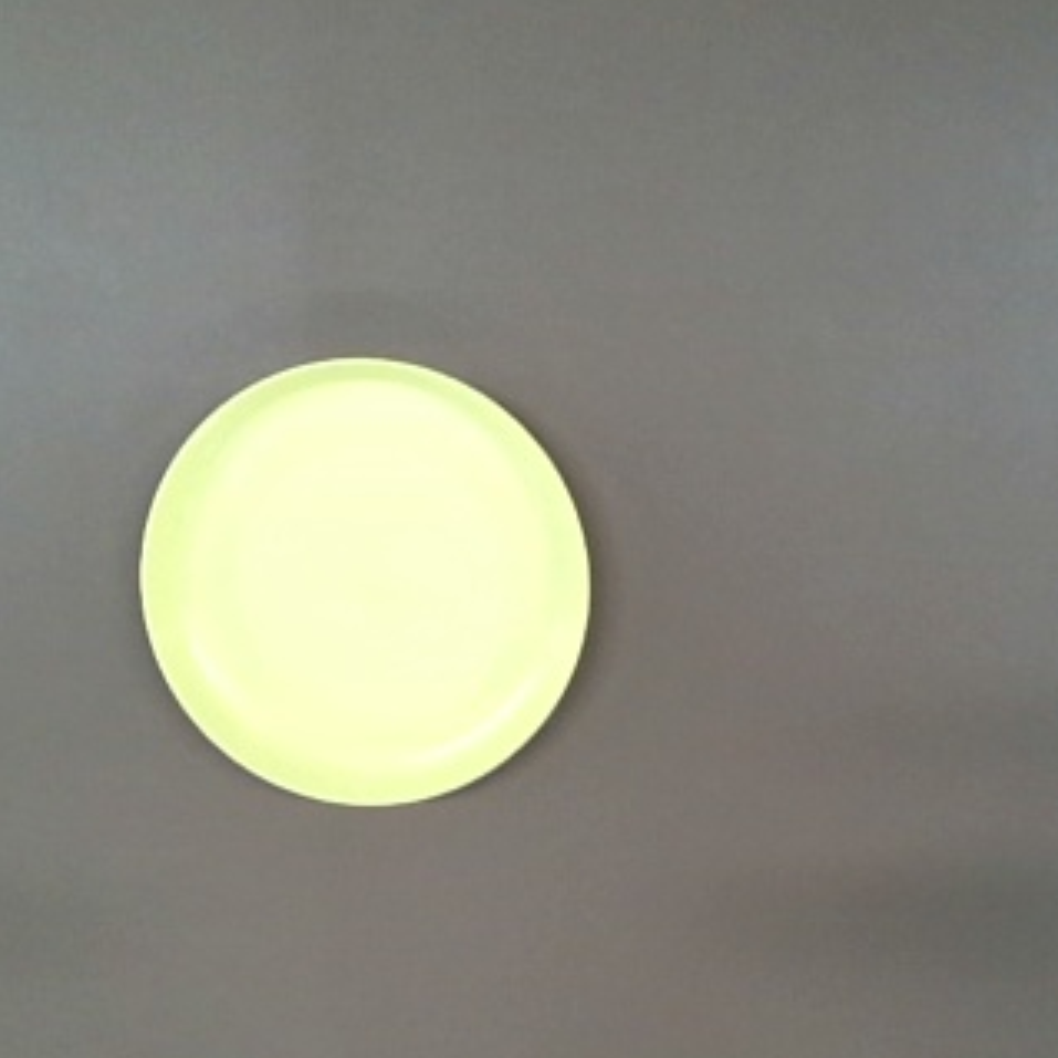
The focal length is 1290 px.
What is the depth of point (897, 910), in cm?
56.6
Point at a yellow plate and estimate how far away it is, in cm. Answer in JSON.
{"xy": [366, 562], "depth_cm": 53.8}
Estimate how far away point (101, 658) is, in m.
0.552
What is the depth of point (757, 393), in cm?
52.3
